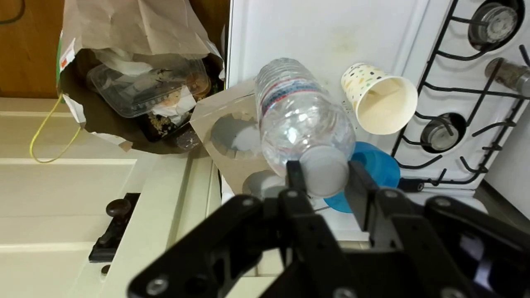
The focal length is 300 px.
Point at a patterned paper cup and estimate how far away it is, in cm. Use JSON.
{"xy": [381, 93], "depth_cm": 48.9}
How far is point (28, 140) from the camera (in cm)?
112.0
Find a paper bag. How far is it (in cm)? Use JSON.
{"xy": [151, 28], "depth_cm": 57.8}
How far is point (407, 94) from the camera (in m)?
0.431
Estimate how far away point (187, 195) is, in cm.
74.6
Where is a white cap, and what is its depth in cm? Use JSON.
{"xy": [323, 160], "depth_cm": 16.3}
